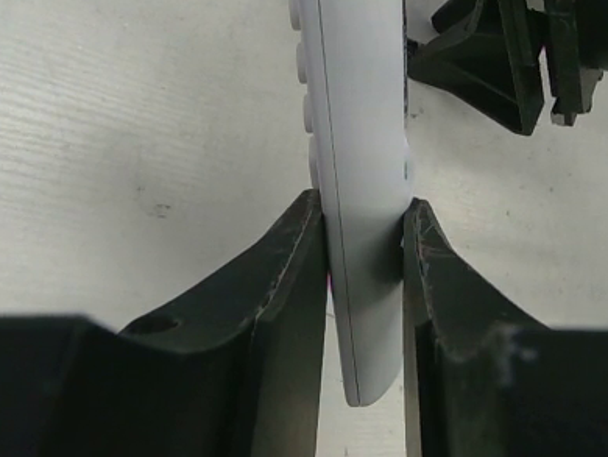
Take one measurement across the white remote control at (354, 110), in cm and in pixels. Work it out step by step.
Actual size ≈ 1.9 cm
Edge pixels: (304, 110), (404, 110)
Size in pixels = 404 − 304 = 100 px
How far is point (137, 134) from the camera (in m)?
0.262
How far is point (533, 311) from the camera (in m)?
0.361
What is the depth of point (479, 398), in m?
0.032
